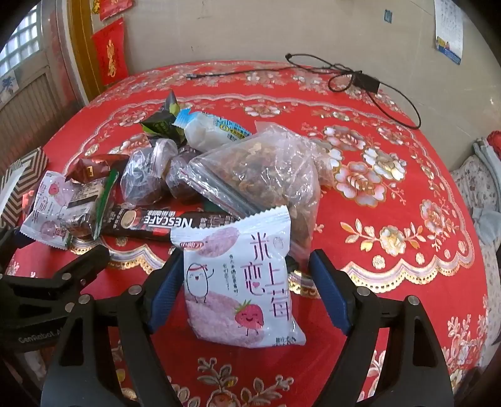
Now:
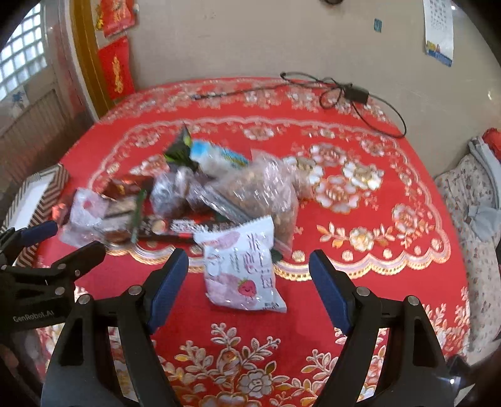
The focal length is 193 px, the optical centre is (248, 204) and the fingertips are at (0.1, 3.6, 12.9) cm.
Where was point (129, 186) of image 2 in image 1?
[99, 167]
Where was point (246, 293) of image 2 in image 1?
[247, 323]
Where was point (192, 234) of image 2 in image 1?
[169, 231]
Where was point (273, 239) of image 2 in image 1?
[289, 241]
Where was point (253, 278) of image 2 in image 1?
[259, 302]
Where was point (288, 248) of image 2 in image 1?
[305, 253]
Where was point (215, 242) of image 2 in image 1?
[201, 244]
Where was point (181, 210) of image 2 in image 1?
[158, 196]
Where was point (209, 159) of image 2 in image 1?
[198, 127]
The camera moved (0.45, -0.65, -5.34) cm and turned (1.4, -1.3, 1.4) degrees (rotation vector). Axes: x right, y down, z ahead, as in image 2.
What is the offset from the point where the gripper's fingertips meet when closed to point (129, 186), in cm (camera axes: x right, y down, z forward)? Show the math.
Same point in image 1: (99, 167)
Lens distortion: too large to triangulate
Depth by eye ≈ 18.9 cm
Right of the camera ≈ -13.5 cm
Down from the camera ≈ -2.0 cm
Offset = (right, down, depth) − fingertips = (-13.5, -2.0, 18.9) − (0.1, 3.6, 12.9) = (-13.6, -5.6, 6.0) cm
Would the fingertips close on that exact spot? no
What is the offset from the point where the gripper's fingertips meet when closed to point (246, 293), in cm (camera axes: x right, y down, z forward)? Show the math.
Same point in image 1: (247, 323)
Lens distortion: too large to triangulate
Depth by eye ≈ 13.1 cm
Right of the camera ≈ -0.2 cm
Down from the camera ≈ 6.5 cm
Offset = (right, down, depth) − fingertips = (-0.2, 6.5, 13.1) − (0.1, 3.6, 12.9) = (-0.3, 2.9, 0.2) cm
Would the fingertips close on that exact spot? no
